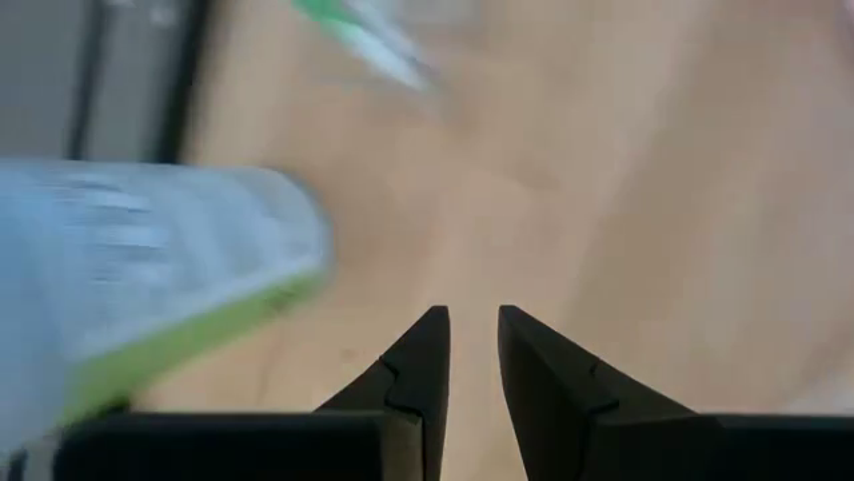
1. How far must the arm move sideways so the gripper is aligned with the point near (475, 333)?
right 2.0cm
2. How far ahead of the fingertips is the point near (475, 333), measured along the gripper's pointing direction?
15.8cm
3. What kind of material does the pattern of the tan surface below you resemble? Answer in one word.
Wood
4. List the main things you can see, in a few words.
Black gripper jaws, tan surface, white-and-green object, green-and-white item, dark grey object
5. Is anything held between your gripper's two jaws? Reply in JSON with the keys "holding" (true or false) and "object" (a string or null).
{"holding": false, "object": null}
